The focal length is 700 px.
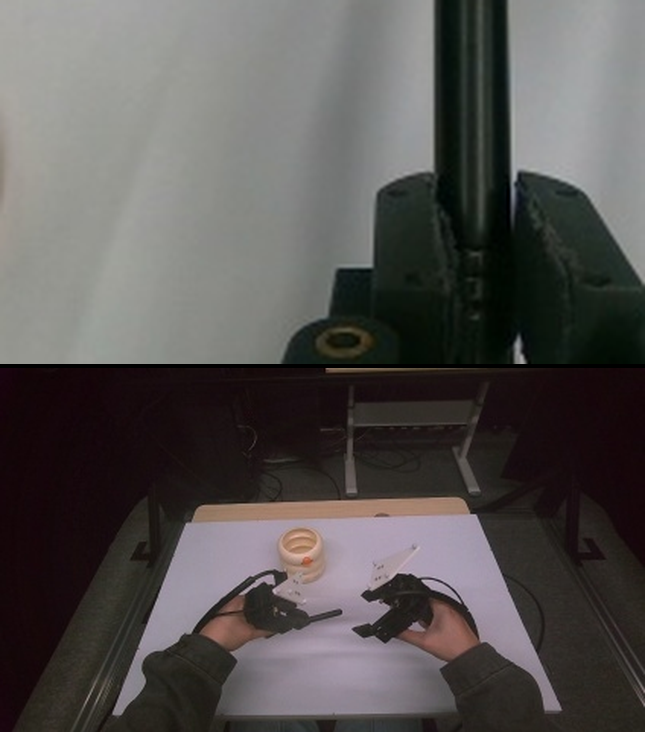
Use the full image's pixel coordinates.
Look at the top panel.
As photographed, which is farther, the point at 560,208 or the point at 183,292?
the point at 183,292

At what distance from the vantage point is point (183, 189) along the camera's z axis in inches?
8.26

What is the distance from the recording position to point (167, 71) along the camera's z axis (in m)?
0.221

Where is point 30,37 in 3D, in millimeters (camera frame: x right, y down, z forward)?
(-92, -46, 235)

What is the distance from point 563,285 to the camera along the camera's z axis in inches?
2.76

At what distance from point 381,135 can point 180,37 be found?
72 millimetres

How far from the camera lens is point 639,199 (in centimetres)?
17.9

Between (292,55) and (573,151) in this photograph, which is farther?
(292,55)

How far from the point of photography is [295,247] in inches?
7.79

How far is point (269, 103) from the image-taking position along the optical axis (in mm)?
211

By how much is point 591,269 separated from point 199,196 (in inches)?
5.98

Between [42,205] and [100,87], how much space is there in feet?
0.130

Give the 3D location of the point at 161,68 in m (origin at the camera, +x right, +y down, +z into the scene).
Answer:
(-0.048, -0.035, 0.222)

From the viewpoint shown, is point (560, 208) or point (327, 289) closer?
point (560, 208)

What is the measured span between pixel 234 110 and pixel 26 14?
0.262ft

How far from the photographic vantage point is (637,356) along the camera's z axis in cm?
6.4

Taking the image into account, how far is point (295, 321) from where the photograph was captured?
0.193 meters
